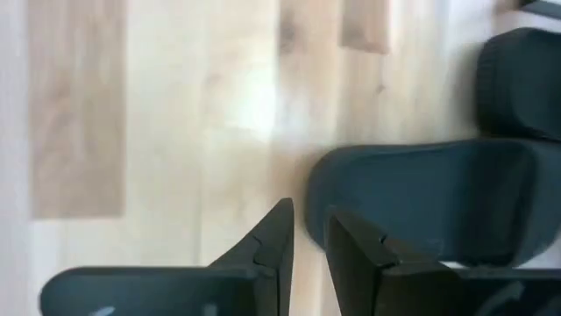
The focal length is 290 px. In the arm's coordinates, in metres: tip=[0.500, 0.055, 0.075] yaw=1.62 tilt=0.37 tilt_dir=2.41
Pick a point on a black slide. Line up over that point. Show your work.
Black slide: at (429, 201)
Spot straight below the gripper: (263, 175)
Gap right in the image ≈ 0.114 m
Gap up in the image ≈ -0.020 m
Image right, in the arm's axes = (cos(yaw), sin(yaw)) = (cos(1.62), sin(1.62)) = (-0.049, 0.999)
Image up, in the arm's axes = (-sin(yaw), cos(yaw)) = (-0.999, -0.049)
Move = gap right × image right + gap up × image up = 0.114 × (-0.049, 0.999) + (-0.020) × (-0.999, -0.049) = (0.014, 0.115) m
New position = tip + move = (0.500, 0.055) + (0.014, 0.115) = (0.514, 0.170) m
Distance to move = √(0.014² + 0.115²) = 0.116 m
Lined up before the move (within 0.02 m)? 0.116 ≥ 0.02, so no
